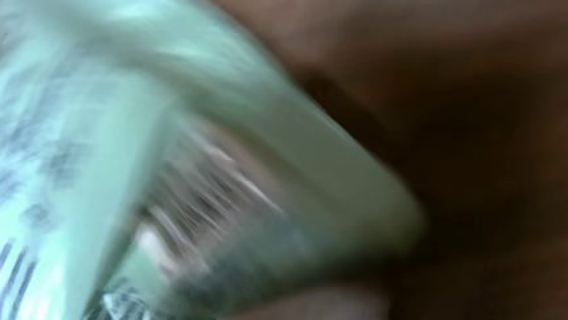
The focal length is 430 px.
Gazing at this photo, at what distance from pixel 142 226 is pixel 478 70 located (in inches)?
3.10

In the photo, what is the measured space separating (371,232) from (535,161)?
0.035 m

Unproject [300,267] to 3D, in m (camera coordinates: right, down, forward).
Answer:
(0.004, 0.025, 0.096)

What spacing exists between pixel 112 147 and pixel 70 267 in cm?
3.4

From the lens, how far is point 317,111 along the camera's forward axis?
8.9cm

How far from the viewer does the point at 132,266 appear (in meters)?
0.101

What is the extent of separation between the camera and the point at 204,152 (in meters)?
0.092

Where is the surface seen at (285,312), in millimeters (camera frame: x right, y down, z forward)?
(1, 37, 101)

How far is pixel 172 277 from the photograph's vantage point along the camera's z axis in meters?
0.100

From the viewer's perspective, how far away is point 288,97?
0.294ft

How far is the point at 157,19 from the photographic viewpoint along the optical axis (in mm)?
92

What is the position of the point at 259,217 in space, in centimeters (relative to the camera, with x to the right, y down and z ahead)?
(-0.5, 1.3, 9.3)

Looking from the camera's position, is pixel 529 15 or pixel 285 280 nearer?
pixel 529 15

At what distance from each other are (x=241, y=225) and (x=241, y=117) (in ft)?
0.078

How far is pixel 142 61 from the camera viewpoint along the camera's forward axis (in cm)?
9.3

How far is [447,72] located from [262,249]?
53 mm

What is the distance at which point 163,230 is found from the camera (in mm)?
98

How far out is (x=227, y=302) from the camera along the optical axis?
0.333 feet
